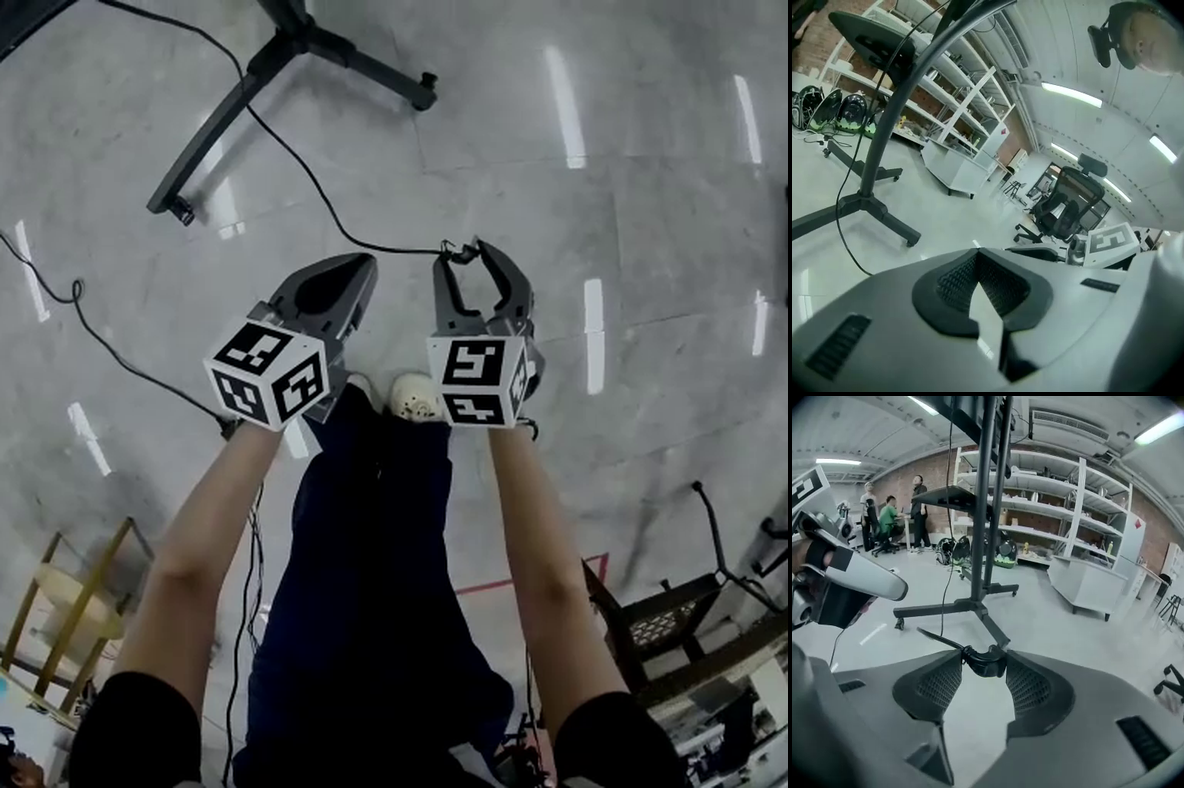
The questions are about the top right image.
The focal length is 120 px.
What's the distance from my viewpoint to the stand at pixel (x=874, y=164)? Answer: 28 centimeters.
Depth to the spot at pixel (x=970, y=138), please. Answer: 267 centimeters.
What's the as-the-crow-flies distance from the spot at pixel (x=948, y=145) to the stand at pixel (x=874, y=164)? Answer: 245 centimeters.
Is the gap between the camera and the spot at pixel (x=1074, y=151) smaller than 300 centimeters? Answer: No.
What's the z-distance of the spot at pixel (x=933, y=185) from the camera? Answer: 109 centimeters.
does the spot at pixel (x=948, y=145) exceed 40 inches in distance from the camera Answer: Yes.
